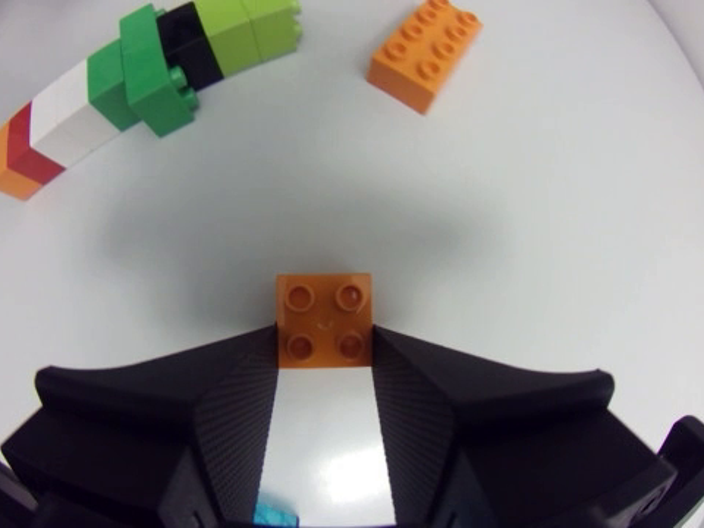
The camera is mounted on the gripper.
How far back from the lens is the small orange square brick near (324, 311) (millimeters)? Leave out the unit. 110
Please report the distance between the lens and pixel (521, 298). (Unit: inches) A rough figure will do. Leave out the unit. 5
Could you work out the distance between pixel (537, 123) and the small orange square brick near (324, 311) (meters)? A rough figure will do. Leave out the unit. 0.14
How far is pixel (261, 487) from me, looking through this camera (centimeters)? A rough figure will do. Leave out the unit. 12
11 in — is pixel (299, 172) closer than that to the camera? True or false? true
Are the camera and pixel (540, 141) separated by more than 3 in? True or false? true
